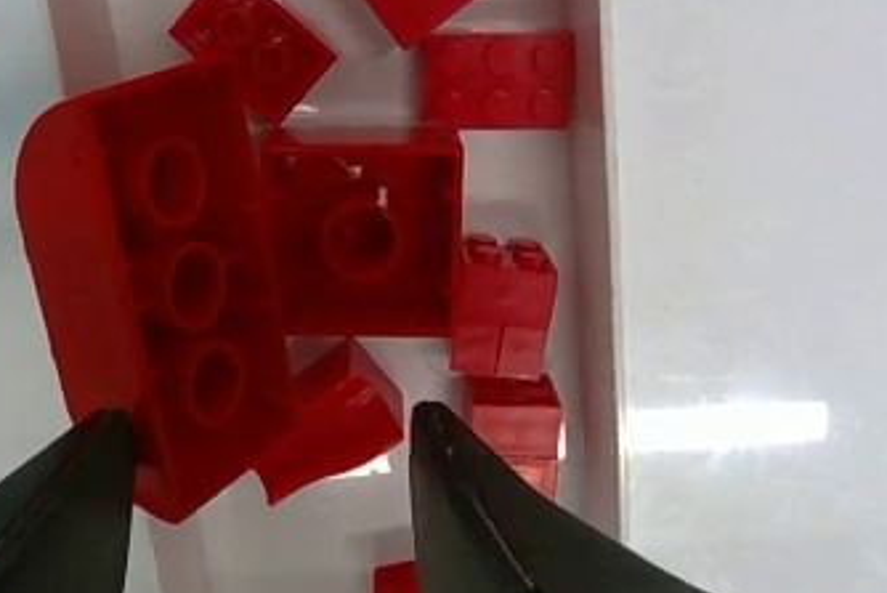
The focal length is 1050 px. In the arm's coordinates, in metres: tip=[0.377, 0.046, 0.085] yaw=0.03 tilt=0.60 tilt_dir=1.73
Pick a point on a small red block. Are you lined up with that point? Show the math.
Small red block: at (346, 397)
Spot straight below the gripper: (271, 427)
Gap right in the image ≈ 0.009 m
Gap up in the image ≈ -0.011 m, ignoring height (the point only appears above the landing spot because of the viewpoint)
Image right, in the arm's axes = (cos(yaw), sin(yaw)) = (cos(0.03), sin(0.03)) = (1.000, 0.030)
Image up, in the arm's axes = (-sin(yaw), cos(yaw)) = (-0.030, 1.000)
Move = gap right × image right + gap up × image up = 0.009 × (1.000, 0.030) + (-0.011) × (-0.030, 1.000) = (0.009, -0.011) m
Target = tip + move = (0.377, 0.046) + (0.009, -0.011) = (0.386, 0.035) m
Length of the move = √(0.009² + (-0.011)²) = 0.014 m
Lined up (within 0.02 m)? 0.014 < 0.02, so yes
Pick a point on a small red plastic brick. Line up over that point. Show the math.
Small red plastic brick: at (235, 19)
Spot straight below the gripper: (271, 427)
Gap right in the image ≈ -0.010 m
Gap up in the image ≈ 0.054 m
Image right, in the arm's axes = (cos(yaw), sin(yaw)) = (cos(0.03), sin(0.03)) = (1.000, 0.030)
Image up, in the arm's axes = (-sin(yaw), cos(yaw)) = (-0.030, 1.000)
Move = gap right × image right + gap up × image up = -0.010 × (1.000, 0.030) + 0.054 × (-0.030, 1.000) = (-0.012, 0.054) m
Target = tip + move = (0.377, 0.046) + (-0.012, 0.054) = (0.365, 0.100) m
Length of the move = √((-0.012)² + 0.054²) = 0.055 m
Lined up before moving (within 0.02 m)? 0.055 ≥ 0.02, so no
